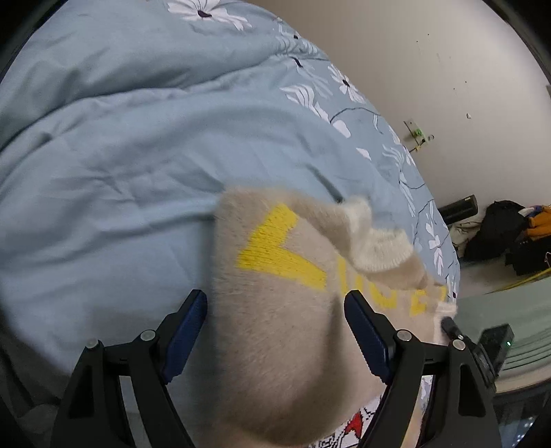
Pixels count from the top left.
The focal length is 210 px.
If I'm looking through this camera, how far away is the blue floral duvet near <121, 155>? Roughly is fine.
=> 104 millimeters
If I'm looking through this camera, how far away is the point at <187, 118>? Roughly is fine.
=> 123 millimeters
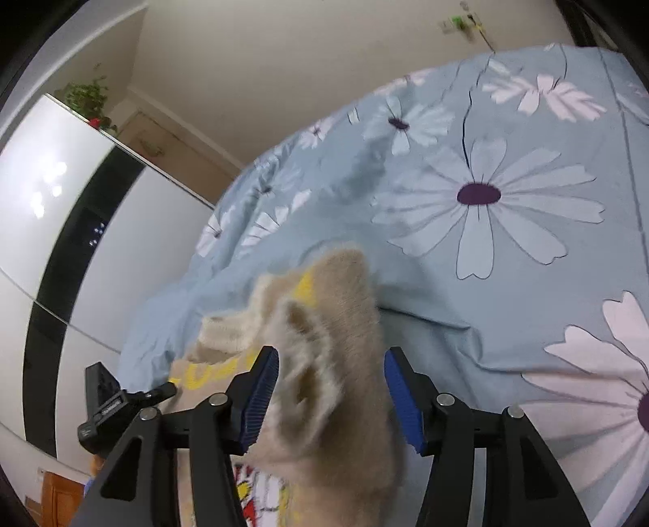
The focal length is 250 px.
If I'm looking through this camera, how far away is the duvet near <507, 203>? Roughly is fine.
=> 182 millimeters
If I'm looking through this camera, how far away is the sweater near <345, 324>? Roughly is fine.
=> 133 millimeters
